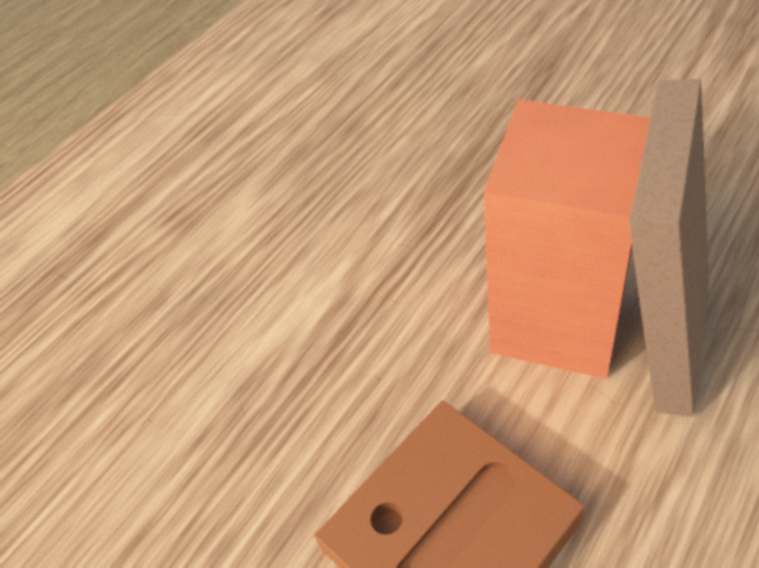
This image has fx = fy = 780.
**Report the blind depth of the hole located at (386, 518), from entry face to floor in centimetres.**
1.2 cm.

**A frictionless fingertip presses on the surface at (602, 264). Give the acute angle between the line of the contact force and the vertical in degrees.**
90 degrees.

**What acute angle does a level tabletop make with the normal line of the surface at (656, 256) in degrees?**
0 degrees.

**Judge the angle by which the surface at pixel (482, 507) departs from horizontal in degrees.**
0 degrees.

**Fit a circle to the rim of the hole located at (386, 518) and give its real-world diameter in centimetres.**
1.5 cm.

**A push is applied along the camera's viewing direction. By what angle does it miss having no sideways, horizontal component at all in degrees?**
38 degrees.

